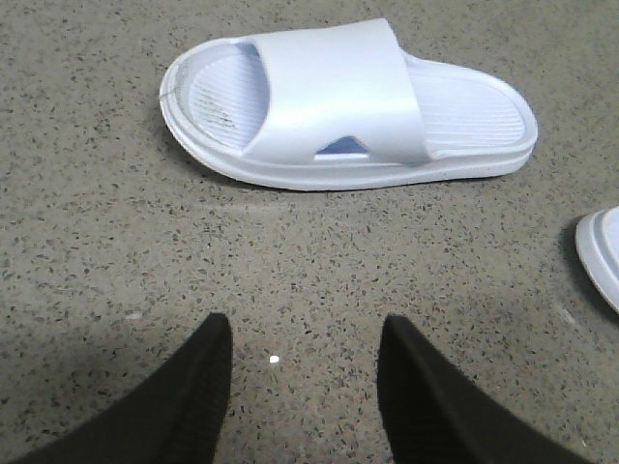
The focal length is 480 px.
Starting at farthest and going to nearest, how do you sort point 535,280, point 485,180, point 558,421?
point 485,180, point 535,280, point 558,421

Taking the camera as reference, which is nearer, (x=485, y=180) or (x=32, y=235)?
(x=32, y=235)

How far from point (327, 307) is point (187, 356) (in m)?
0.155

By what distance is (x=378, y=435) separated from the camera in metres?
0.216

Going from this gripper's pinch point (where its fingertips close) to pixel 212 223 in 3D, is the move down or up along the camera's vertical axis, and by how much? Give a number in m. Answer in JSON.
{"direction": "up", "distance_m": 0.028}

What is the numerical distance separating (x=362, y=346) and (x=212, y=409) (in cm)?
15.4

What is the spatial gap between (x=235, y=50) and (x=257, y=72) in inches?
0.78

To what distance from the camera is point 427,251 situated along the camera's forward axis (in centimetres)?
27.6

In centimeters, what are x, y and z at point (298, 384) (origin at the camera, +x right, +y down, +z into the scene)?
(-0.5, 7.7, 21.5)

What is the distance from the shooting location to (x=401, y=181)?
0.284 metres

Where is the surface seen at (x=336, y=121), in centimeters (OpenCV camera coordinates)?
(1.3, -4.6, 23.8)

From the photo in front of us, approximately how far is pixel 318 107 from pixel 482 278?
13.8 centimetres

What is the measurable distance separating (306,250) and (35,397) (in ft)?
0.434

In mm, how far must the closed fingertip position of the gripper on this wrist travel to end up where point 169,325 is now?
113

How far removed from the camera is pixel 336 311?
0.239 m

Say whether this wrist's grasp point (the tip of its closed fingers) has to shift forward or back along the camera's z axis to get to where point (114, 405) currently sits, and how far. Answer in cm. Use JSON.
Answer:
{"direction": "back", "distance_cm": 4.5}

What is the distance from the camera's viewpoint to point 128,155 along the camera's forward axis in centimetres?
24.4

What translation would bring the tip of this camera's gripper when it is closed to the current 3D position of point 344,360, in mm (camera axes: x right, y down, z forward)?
(17, 37, 112)

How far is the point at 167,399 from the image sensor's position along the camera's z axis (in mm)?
75

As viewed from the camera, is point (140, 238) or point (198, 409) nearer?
point (198, 409)

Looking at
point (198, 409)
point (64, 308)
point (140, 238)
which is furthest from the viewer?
point (140, 238)

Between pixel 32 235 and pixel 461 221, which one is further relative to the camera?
pixel 461 221

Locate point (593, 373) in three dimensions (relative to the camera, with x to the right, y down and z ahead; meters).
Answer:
(0.160, 0.091, 0.272)

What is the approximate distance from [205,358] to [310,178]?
0.175 metres

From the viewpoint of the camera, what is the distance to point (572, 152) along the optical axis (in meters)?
0.369

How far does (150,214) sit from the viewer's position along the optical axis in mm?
232

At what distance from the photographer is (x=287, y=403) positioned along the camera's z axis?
8.26 inches
